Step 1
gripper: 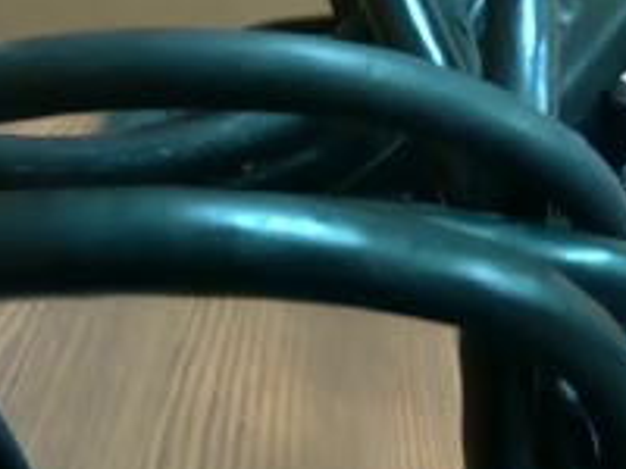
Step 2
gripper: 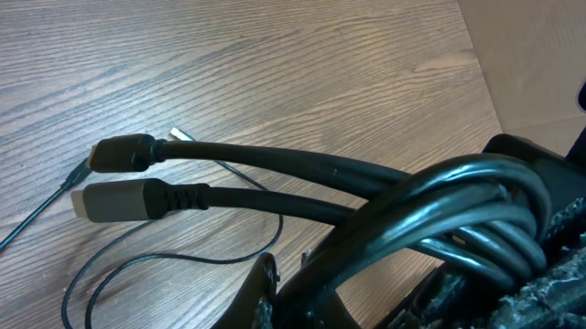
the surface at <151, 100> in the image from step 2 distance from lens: 351 mm
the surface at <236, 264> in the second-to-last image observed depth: 61 mm
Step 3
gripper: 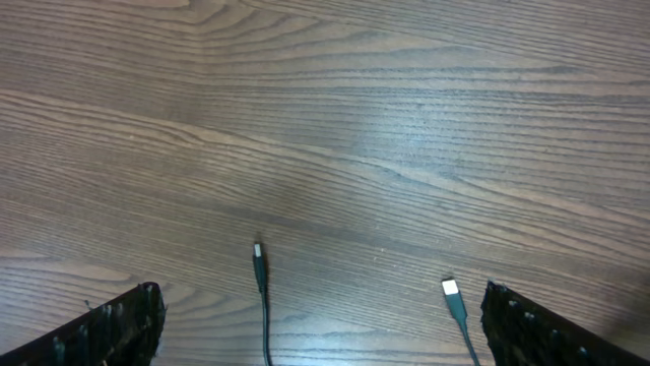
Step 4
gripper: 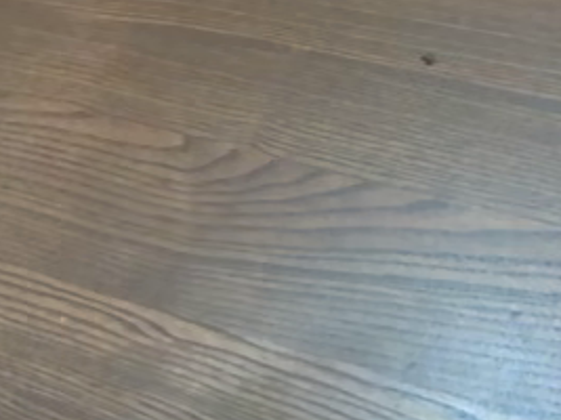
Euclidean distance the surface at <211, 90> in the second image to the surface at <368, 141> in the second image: 273 mm
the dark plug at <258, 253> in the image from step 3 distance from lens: 323 mm
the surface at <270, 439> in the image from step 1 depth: 669 mm
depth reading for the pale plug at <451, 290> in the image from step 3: 315 mm
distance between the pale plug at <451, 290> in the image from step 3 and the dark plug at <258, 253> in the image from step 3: 190 mm
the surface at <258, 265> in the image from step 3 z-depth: 323 mm
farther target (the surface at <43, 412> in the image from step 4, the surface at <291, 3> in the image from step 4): the surface at <291, 3> in the image from step 4
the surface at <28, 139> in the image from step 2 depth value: 291 mm
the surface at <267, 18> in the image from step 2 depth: 445 mm
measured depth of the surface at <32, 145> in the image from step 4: 493 mm
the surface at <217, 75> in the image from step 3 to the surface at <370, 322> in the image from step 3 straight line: 284 mm
